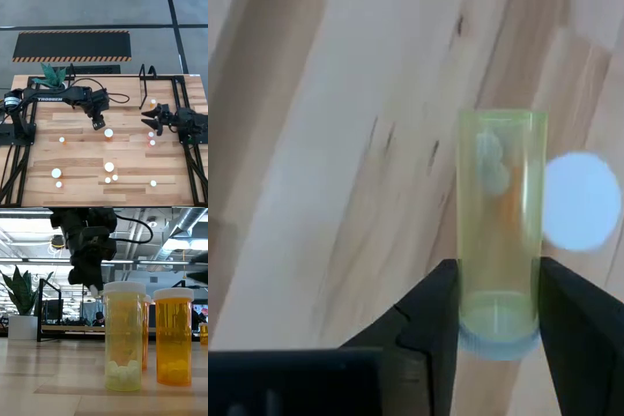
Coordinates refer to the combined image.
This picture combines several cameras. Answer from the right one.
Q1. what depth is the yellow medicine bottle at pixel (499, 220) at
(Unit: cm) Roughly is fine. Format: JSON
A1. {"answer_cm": 9}

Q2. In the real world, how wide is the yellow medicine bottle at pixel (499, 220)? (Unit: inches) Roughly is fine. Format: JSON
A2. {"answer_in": 1}

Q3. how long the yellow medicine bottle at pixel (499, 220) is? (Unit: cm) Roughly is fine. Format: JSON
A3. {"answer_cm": 6}

